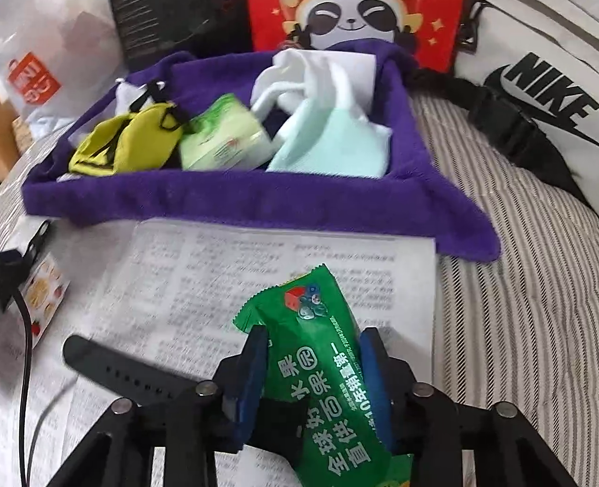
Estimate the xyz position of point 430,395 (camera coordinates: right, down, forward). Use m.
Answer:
(0.039, 0.045, 0.070)

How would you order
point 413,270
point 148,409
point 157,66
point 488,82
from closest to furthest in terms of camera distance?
1. point 148,409
2. point 413,270
3. point 488,82
4. point 157,66

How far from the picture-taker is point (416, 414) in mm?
67

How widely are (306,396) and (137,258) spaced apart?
124 millimetres

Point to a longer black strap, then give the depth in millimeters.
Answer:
(122,369), 107 millimeters

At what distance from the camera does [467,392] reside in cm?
10.0

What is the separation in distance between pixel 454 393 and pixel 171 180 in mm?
176

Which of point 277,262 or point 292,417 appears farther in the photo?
point 277,262

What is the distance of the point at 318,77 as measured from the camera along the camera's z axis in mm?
161

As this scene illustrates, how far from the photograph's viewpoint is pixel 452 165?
0.192 m

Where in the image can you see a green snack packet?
(318,318)

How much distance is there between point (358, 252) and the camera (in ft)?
0.468

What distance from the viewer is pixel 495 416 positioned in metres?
0.057

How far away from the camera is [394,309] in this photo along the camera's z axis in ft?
0.406

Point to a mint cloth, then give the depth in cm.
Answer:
(332,144), 16.7 cm

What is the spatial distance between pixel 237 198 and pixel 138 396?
0.108 m

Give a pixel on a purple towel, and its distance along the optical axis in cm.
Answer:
(239,210), 15.1 cm

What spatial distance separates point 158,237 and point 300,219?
0.290ft

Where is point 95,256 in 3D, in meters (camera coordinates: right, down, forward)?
(-0.138, 0.007, 0.159)

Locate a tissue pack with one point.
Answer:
[225, 140]

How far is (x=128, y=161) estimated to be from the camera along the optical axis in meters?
0.155

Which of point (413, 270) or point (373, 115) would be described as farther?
point (373, 115)
